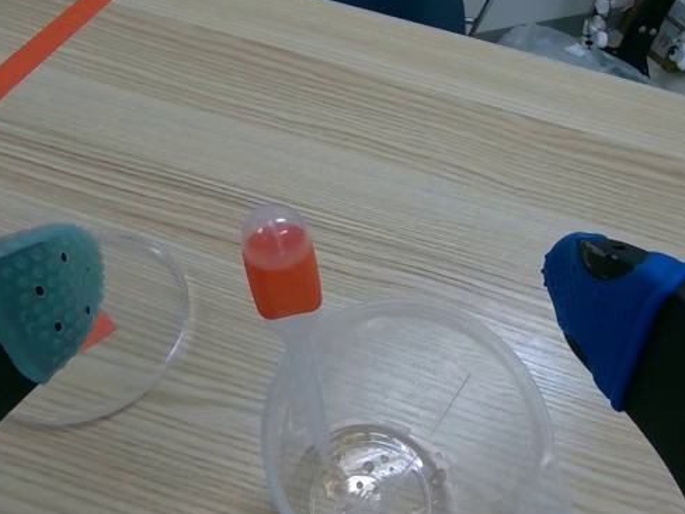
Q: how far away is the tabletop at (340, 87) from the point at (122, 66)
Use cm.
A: About 13.9 centimeters.
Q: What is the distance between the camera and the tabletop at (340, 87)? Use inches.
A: 14.1 inches.
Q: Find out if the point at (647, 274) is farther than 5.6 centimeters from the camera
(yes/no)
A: Yes.
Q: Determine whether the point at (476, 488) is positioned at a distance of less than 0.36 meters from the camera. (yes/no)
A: Yes.
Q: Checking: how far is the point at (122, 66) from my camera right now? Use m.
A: About 0.353 meters from the camera.
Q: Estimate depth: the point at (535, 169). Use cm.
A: About 33.1 centimeters from the camera.
